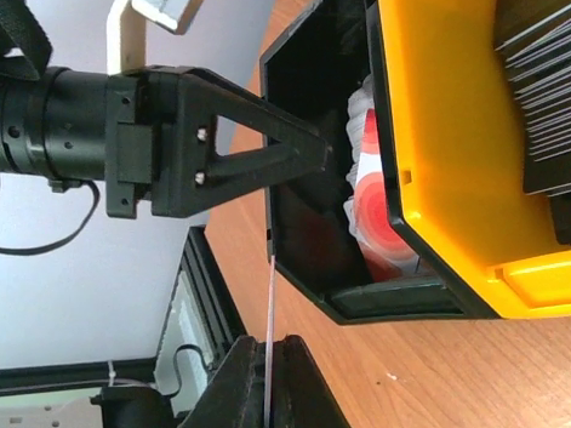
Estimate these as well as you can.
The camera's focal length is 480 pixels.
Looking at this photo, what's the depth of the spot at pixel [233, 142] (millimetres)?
It's 558 mm away.

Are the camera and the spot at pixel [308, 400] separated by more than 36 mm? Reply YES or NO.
YES

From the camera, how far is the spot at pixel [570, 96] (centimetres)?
It's 19.3 cm away.

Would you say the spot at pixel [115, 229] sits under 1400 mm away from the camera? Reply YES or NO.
YES

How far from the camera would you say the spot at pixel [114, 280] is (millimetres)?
It's about 691 mm away.

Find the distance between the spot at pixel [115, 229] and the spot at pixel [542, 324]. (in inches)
Around 21.6 in.

